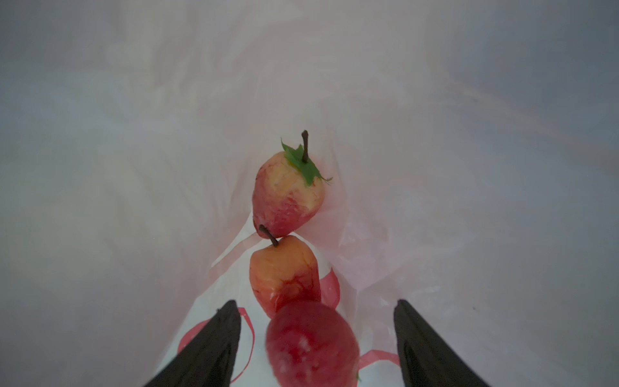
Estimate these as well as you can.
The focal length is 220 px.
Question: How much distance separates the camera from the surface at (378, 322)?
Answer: 17.6 cm

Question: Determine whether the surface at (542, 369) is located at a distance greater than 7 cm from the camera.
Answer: yes

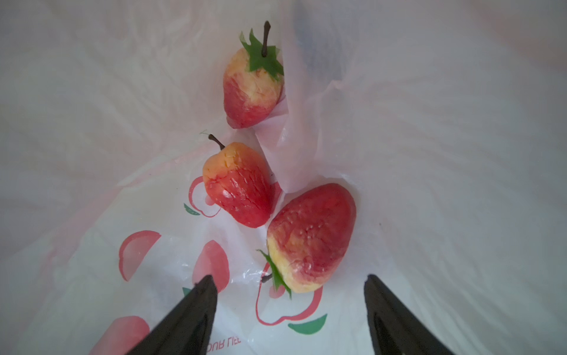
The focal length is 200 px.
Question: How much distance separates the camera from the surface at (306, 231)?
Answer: 14.2 cm

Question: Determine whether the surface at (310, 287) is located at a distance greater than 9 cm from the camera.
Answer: yes

